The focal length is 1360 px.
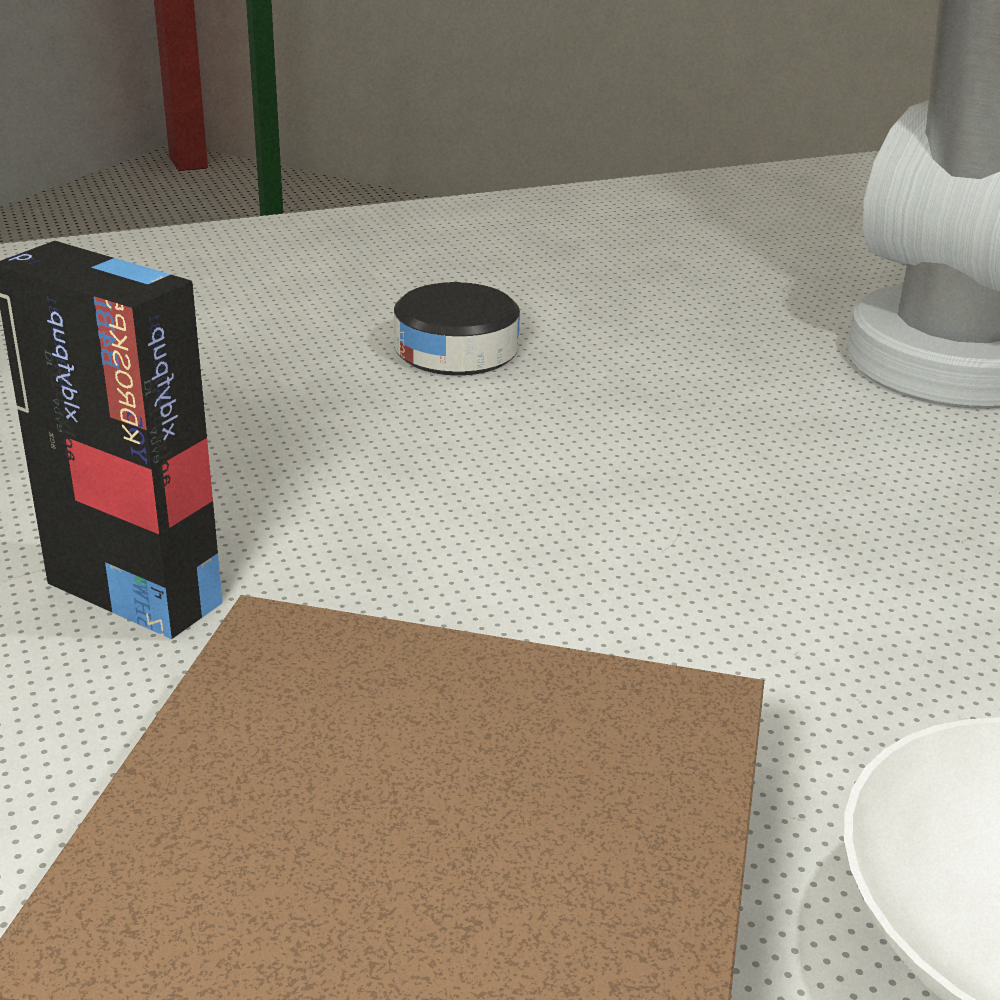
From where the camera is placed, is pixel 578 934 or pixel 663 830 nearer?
pixel 578 934

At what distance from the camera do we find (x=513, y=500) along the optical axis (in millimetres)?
766

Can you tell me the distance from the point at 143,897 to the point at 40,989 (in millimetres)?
44

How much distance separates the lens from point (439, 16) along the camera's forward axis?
11.241 ft

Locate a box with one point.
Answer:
(114,432)

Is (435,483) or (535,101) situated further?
(535,101)

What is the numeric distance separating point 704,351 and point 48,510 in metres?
0.475

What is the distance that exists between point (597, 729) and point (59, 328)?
28.8 cm

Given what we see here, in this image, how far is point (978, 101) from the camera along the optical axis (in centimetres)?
80.1

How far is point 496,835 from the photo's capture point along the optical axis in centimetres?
47.9

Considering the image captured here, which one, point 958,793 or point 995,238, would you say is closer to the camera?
point 958,793

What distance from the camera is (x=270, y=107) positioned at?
9.197ft

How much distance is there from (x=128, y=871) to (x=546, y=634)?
0.836 ft

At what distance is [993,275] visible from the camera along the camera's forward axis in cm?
84.6

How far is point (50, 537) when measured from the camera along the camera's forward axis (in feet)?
2.174

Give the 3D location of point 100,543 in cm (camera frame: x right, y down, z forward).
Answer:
(-18.9, 2.1, 64.2)

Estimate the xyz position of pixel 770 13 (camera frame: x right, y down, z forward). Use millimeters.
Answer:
(603, -1084, 3030)

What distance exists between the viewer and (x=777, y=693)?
0.624 m
